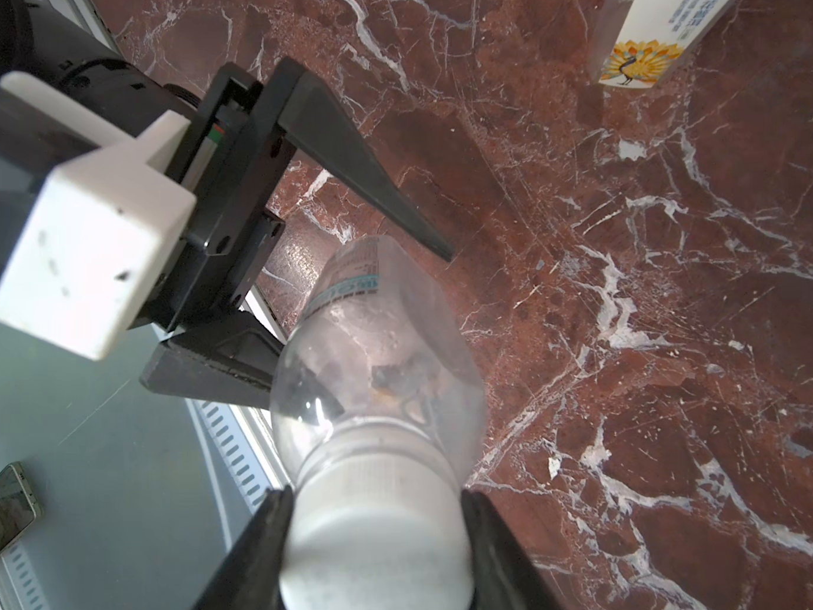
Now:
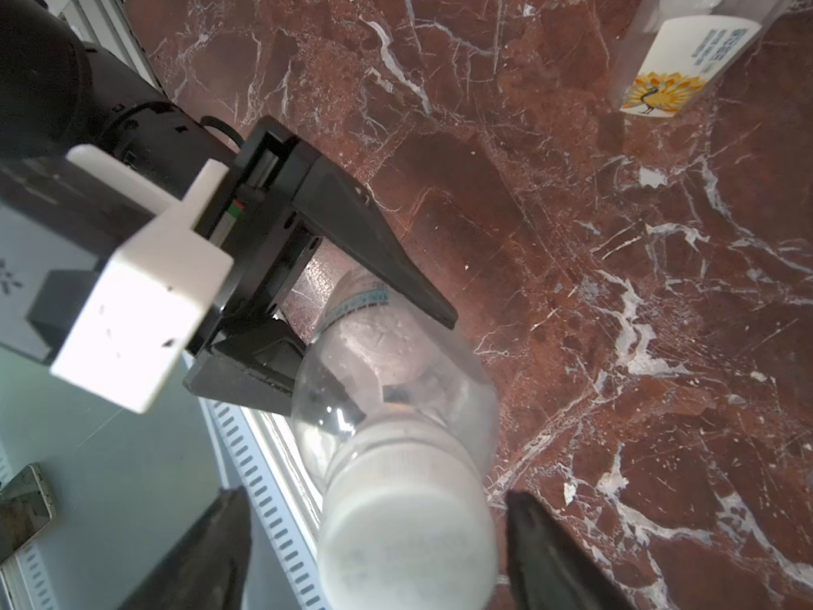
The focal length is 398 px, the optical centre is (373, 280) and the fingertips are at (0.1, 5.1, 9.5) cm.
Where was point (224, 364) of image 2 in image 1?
[182, 358]
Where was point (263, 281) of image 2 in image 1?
[230, 263]
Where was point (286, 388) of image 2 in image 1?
[255, 379]
